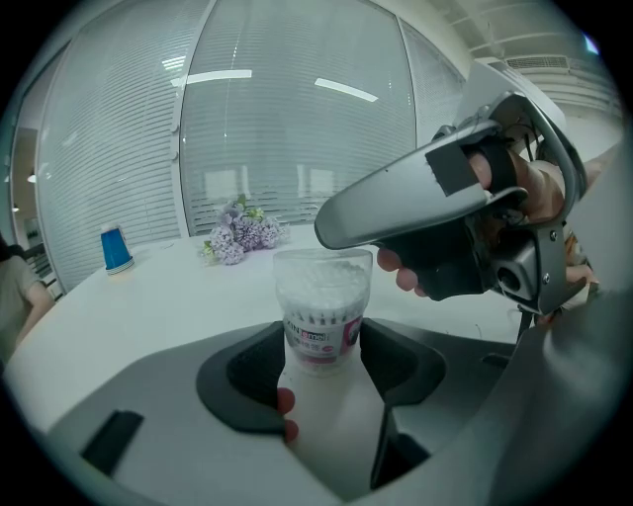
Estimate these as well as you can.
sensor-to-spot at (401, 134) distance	57 cm
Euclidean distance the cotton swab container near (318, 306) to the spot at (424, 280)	7 cm
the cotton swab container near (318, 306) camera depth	6 cm
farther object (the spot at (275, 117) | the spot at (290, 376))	the spot at (275, 117)
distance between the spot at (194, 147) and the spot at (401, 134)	88 cm
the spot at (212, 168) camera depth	39 cm
